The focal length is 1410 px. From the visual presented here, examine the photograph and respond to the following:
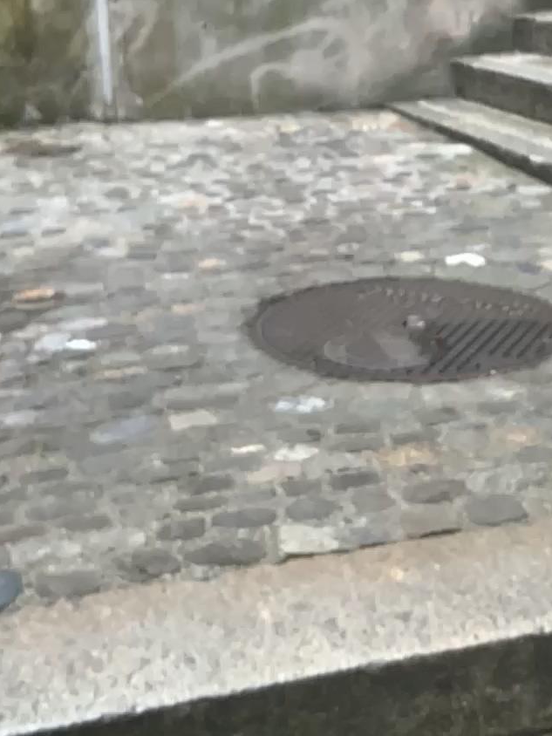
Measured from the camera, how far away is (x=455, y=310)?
324 cm

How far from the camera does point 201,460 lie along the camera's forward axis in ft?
8.15

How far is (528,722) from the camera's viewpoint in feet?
6.34

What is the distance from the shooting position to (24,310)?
11.0ft

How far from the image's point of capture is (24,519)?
2.28 m

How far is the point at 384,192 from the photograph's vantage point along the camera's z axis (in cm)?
429

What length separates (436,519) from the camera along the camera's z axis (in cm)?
224

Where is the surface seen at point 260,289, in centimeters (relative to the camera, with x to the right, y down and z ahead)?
(-4, -19, 344)

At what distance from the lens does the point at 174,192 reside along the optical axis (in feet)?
14.4

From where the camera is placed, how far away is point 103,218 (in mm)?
4110
